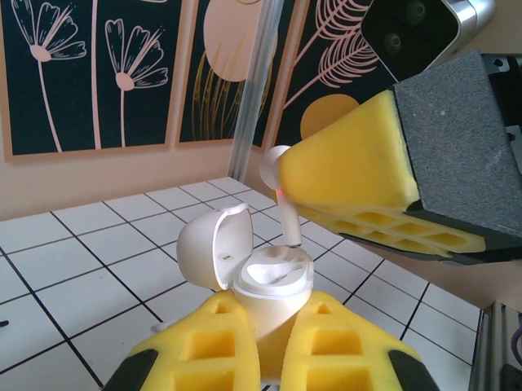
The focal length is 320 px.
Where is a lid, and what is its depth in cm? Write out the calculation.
Location: (222, 257)
Edges: (208, 213), (225, 288)
Apparent size = √((225 - 208)² + (288 - 213)²) = 77 px
Real size ≈ 2.1 cm
Depth = focal length · real size / apparent size = 320 · 2.1 / 77 = 8.7 cm
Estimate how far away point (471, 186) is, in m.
0.085
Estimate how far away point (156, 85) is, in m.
0.685
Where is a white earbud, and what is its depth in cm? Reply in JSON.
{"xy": [269, 167], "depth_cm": 10.4}
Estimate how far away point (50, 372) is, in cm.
33.6
